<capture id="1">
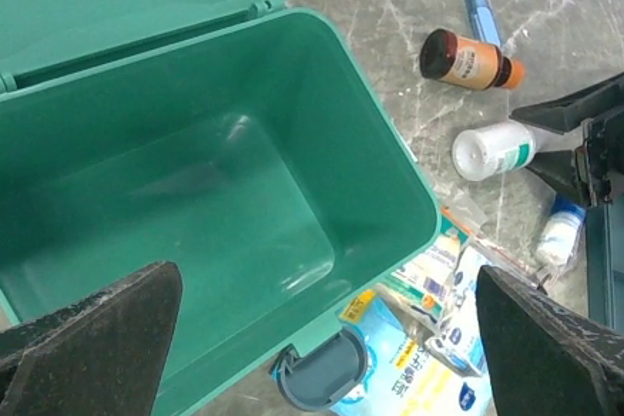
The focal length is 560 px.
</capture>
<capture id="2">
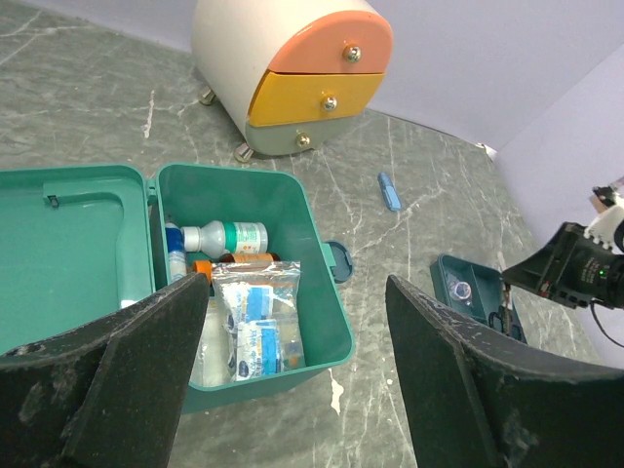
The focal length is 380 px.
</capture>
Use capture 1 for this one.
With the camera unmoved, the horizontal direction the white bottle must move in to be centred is left.
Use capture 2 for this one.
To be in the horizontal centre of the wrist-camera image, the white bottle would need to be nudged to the right.
